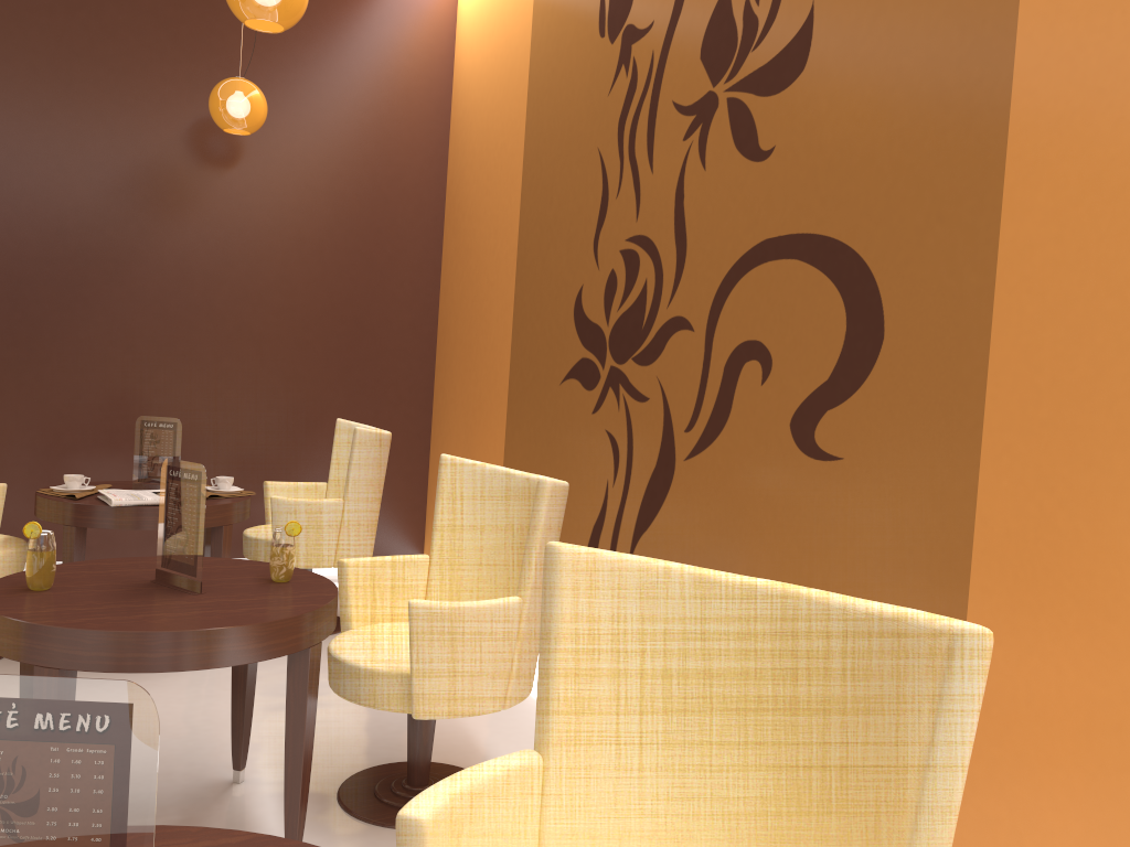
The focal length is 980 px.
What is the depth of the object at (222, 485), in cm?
445.6
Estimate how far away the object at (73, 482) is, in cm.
416.2
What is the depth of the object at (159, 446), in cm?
435.4
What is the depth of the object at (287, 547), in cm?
273.8
